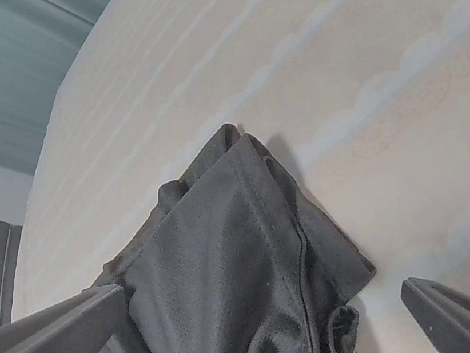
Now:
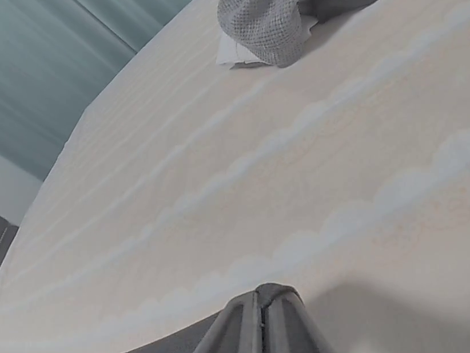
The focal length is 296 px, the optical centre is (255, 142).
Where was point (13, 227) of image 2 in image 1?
[16, 227]
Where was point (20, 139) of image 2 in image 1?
[0, 141]
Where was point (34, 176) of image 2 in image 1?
[27, 174]
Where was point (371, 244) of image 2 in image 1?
[301, 52]
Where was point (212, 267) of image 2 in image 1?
[206, 117]
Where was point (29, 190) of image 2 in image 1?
[21, 189]
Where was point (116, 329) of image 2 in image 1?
[143, 203]
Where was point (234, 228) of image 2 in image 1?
[215, 87]
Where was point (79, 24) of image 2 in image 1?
[31, 11]
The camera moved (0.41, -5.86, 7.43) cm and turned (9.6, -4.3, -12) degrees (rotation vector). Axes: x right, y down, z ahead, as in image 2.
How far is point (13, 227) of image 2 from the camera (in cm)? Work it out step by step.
Same point in image 1: (16, 227)
Lens distortion: too large to triangulate
Depth ≈ 186.3 cm
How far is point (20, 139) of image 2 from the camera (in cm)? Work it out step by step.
Same point in image 1: (0, 141)
Lens distortion: too large to triangulate
Depth ≈ 186.5 cm
